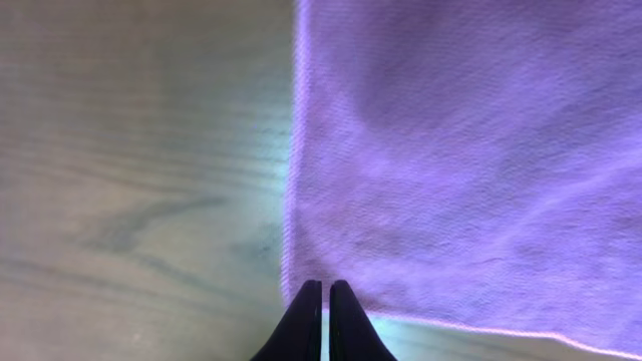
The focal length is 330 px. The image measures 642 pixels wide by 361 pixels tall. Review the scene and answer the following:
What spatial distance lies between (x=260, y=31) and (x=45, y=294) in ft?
0.801

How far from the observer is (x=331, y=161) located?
146mm

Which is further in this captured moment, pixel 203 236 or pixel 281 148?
pixel 203 236

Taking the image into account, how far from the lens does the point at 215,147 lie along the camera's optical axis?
0.518 ft

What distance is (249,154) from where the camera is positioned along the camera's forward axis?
15.6 centimetres

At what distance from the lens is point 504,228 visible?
0.468ft

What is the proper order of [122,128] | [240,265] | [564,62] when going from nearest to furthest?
[564,62]
[122,128]
[240,265]

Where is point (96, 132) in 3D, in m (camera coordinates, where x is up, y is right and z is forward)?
(0.025, -0.118, 0.167)

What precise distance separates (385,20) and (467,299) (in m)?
0.135

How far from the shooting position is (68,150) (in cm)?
17.6

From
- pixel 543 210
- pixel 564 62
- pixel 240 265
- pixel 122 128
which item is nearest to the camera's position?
pixel 564 62

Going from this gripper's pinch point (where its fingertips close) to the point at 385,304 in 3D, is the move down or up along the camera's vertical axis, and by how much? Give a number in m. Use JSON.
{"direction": "down", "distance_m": 0.031}

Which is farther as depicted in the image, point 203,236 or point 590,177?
point 203,236

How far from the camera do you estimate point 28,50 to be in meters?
0.155

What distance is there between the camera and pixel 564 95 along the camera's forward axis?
4.65 inches

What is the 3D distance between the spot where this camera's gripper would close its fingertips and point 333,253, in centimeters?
7.0

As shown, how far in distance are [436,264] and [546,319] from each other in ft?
0.208

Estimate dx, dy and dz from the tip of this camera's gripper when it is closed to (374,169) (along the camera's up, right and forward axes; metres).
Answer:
(0.039, 0.023, 0.048)

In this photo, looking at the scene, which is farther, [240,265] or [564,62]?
[240,265]

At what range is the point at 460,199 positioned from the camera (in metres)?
0.140

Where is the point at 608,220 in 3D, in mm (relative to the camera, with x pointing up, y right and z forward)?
(-16, 119, 135)

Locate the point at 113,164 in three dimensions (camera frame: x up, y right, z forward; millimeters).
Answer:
(9, -113, 174)

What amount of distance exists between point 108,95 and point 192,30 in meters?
0.057

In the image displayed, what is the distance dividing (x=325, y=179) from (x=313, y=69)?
49mm

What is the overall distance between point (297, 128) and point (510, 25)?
89mm

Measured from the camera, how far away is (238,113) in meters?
0.149

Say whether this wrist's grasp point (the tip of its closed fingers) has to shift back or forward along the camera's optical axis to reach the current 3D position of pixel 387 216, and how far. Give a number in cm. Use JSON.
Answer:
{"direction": "forward", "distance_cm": 5.6}
